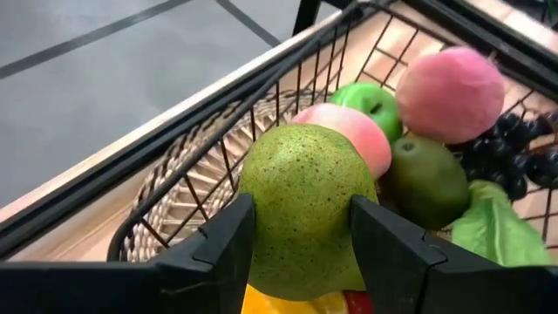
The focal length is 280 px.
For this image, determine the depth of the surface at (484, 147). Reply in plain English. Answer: Looks like 0.23m.
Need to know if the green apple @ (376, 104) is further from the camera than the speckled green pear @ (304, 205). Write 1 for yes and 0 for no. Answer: 1
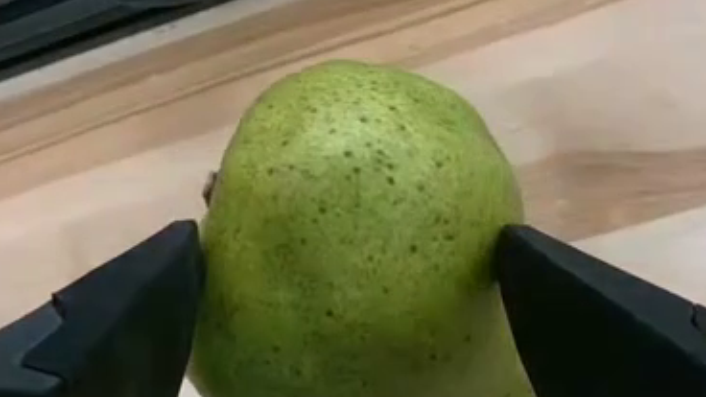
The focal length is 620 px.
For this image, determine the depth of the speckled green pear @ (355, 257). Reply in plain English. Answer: Looks like 0.10m.
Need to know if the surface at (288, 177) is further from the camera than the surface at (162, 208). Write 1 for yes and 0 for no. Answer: 0
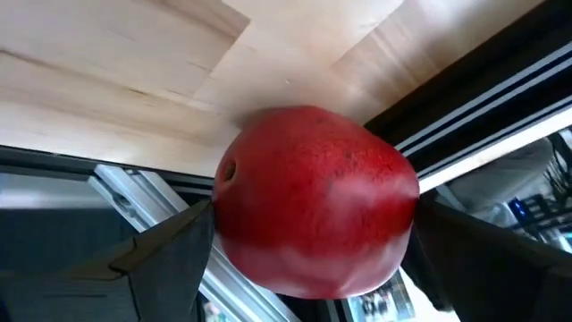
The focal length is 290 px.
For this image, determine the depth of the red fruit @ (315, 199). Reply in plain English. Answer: Looks like 0.09m.
